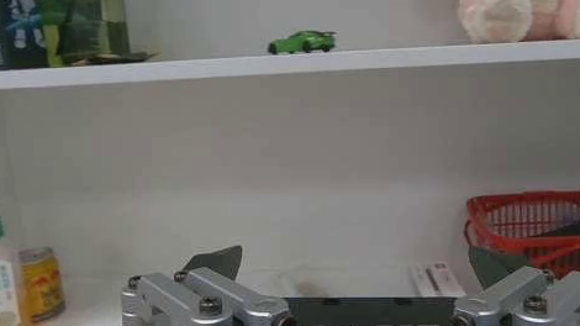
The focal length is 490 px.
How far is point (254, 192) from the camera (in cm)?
76.4
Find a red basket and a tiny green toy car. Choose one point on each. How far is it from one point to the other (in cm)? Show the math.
Red basket: pixel (509, 224), depth ≈ 74.6 cm
Tiny green toy car: pixel (309, 41), depth ≈ 52.6 cm
Gap in the image plane ≈ 37.8 cm
Depth gap = 74.6 − 52.6 = 22.0 cm
Total distance = √(gap in the image plane² + depth gap²) = √(37.8² + 22.0²) = 43.7 cm
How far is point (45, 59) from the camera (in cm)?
60.8
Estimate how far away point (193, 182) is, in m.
0.765
